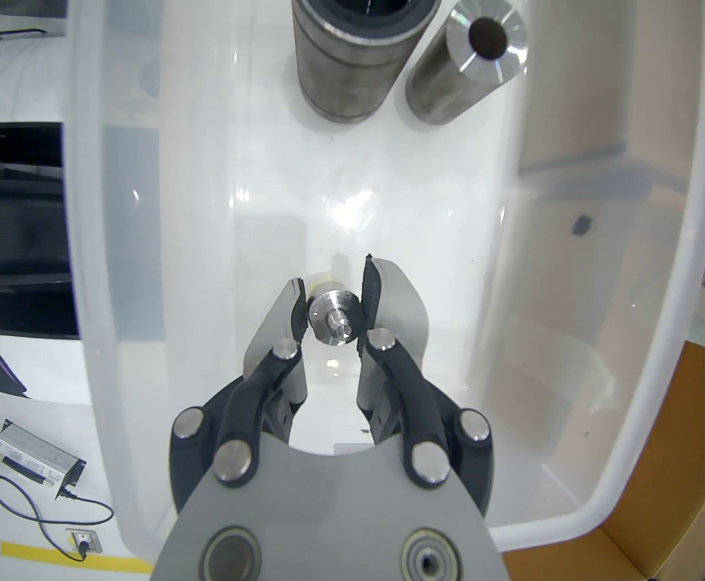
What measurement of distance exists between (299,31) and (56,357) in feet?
1.860

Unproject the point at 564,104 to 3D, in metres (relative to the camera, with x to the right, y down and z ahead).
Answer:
(0.115, -0.091, 0.127)

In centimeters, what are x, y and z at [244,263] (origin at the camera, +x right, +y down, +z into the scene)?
(-6.2, -1.0, 16.1)

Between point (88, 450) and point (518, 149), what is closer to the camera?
point (518, 149)

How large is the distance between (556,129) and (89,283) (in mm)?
209

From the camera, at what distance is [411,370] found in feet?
0.256

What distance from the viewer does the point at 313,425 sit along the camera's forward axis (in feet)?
0.631

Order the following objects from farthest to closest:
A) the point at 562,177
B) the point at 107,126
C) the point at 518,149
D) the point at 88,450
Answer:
the point at 88,450 → the point at 518,149 → the point at 562,177 → the point at 107,126

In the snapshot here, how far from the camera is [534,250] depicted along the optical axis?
14.7cm

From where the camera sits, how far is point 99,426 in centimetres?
7.3

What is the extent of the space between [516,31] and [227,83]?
0.466ft

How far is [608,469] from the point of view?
3.85 inches

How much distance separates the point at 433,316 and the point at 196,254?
6.23 inches

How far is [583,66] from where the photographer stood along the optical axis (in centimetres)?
11.5

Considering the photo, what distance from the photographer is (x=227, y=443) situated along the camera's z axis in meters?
0.058

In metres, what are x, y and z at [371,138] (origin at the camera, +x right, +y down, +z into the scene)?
(0.016, -0.083, 0.154)

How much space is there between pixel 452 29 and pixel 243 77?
0.108 m

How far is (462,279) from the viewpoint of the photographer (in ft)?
0.586

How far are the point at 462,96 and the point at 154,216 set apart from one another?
0.167 m

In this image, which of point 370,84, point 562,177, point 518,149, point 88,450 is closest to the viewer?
point 370,84

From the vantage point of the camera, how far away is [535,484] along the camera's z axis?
12.4cm

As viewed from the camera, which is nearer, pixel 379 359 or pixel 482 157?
pixel 379 359

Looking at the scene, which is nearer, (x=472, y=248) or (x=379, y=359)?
(x=379, y=359)
